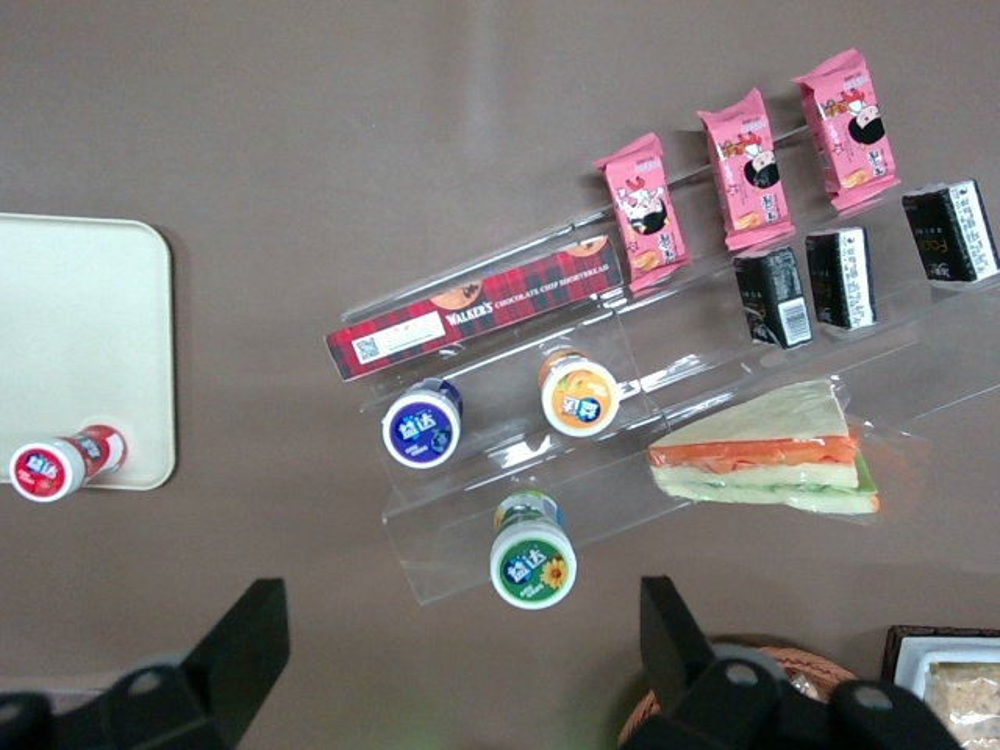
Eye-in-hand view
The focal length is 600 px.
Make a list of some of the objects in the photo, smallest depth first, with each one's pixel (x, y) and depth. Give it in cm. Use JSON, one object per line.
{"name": "wrapped sandwich", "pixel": [796, 446], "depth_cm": 36.8}
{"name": "packaged food", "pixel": [533, 561], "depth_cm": 37.9}
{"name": "packaged food", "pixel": [580, 397], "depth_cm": 42.5}
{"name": "packaged food", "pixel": [421, 428], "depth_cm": 42.7}
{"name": "packaged food", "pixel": [949, 225], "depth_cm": 43.9}
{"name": "packaged food", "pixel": [838, 261], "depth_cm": 44.0}
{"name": "packaged food", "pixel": [775, 310], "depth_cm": 44.4}
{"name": "packaged food", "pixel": [530, 289], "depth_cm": 47.2}
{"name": "pink snack package", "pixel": [841, 110], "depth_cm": 49.4}
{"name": "pink snack package", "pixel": [636, 178], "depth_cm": 50.3}
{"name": "pink snack package", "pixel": [753, 203], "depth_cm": 50.7}
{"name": "packaged food", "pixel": [49, 471], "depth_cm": 52.4}
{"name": "white tray", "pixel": [86, 327], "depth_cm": 58.8}
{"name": "brown wicker basket", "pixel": [821, 672], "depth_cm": 59.5}
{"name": "white tray", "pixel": [916, 653], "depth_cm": 59.8}

